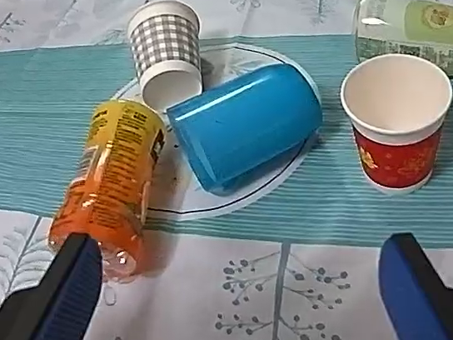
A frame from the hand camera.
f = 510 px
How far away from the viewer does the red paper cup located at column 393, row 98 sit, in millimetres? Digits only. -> 318
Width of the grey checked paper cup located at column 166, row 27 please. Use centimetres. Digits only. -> 5.8
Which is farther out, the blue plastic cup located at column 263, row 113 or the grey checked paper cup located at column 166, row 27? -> grey checked paper cup
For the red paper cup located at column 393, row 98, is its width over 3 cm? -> yes
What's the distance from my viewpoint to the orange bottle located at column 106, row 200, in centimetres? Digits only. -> 32.3
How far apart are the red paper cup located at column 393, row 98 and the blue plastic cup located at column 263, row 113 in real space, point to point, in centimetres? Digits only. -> 9.2
